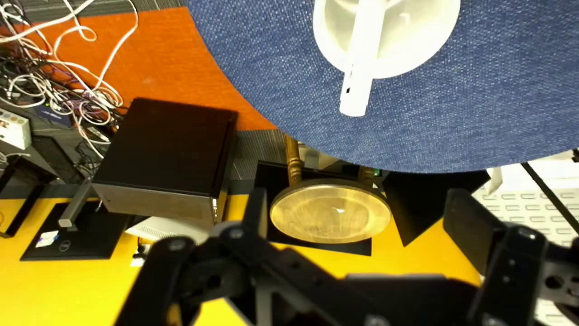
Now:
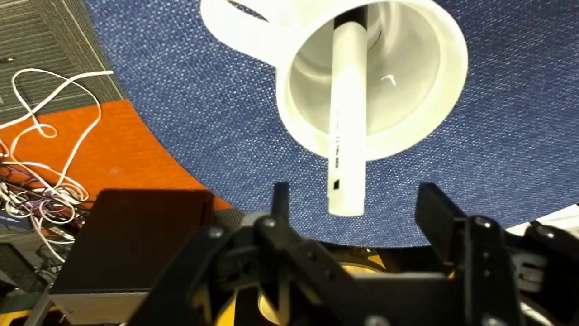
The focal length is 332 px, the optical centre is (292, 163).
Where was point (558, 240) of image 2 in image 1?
on the gripper
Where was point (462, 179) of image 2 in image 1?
[462, 116]
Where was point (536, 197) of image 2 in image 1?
[527, 141]
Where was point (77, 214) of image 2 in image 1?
[112, 118]
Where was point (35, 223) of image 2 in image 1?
[76, 121]
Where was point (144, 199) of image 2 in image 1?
[173, 111]
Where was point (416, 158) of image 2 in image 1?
[424, 91]
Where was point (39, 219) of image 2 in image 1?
[78, 118]
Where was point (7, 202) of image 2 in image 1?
[51, 98]
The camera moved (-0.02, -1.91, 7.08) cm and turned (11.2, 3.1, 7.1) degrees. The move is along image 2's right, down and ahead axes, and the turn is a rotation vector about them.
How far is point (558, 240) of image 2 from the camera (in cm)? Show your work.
Same point in image 1: it moves with the camera, so can't triangulate
Depth by eye ≈ 11.0 cm
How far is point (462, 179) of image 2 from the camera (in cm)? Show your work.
Same point in image 1: (462, 116)
Lens distortion: small
Without the rotation = (462, 116) rotated by (-11.2, -3.1, -7.1) degrees = (435, 163)
Disparity in x = 435 - 462 = -27 px
Pixels from centre = 435 - 292 = 143 px
Depth = (focal length × move right - pixels from centre × move ahead) / disparity = (332 × (-0.02) - 143 × 7.08) / (-27) = (-6.64 - 1012.44) / (-27) = -1019.08 / (-27) = 37.7 cm
